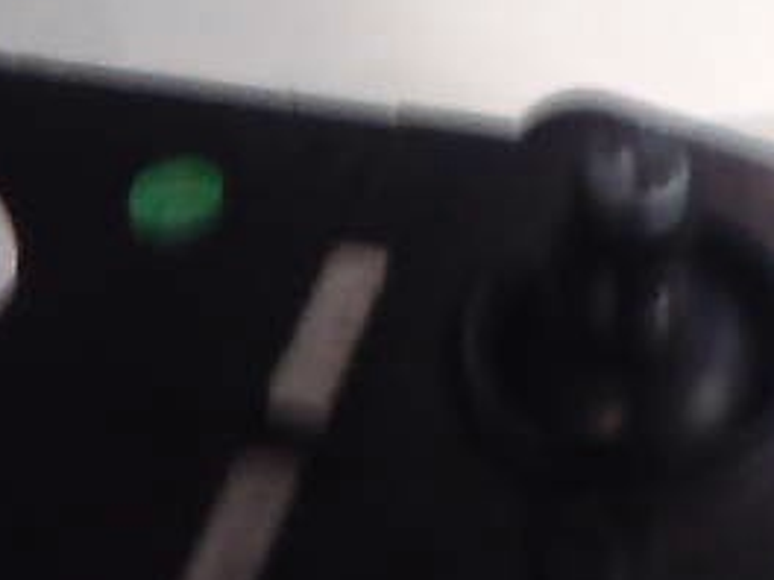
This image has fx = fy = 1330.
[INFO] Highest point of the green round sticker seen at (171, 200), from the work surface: 3 cm.
